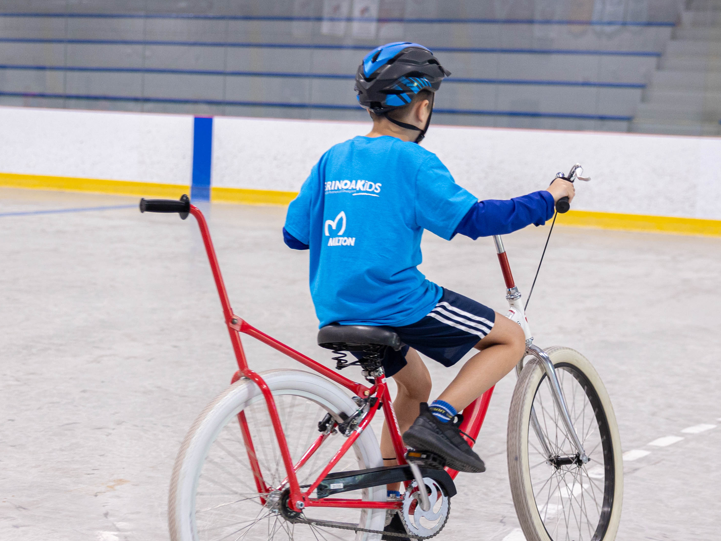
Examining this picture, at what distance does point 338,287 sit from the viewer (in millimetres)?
3000

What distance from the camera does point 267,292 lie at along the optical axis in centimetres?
824

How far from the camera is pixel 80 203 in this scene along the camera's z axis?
1431 centimetres

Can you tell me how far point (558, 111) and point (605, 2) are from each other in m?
1.50

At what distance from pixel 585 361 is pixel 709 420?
2.00 metres

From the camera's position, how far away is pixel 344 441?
9.88 feet

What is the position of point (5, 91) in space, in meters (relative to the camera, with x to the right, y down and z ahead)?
(-4.65, -2.34, 16.91)

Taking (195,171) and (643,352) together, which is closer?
(643,352)

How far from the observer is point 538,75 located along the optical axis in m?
15.1

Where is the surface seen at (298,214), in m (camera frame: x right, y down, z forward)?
(-0.15, -0.14, 3.14)

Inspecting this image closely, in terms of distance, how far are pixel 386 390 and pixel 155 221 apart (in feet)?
33.1

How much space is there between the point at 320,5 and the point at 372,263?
45.4 feet

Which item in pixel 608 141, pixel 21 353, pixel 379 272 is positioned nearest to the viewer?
pixel 379 272

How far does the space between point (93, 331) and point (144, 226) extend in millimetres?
5585

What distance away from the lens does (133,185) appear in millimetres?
16054

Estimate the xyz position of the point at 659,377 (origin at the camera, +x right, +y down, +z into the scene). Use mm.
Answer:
(1390, 498, 6087)

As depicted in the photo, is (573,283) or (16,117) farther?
(16,117)

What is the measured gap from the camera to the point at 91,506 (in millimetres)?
3876

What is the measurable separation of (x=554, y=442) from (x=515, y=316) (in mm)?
401

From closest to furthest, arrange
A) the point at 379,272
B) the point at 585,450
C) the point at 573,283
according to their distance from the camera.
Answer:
the point at 379,272 → the point at 585,450 → the point at 573,283

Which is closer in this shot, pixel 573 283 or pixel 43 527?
pixel 43 527

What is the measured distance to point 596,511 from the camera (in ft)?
12.5

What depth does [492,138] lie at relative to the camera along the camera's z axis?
1477 cm
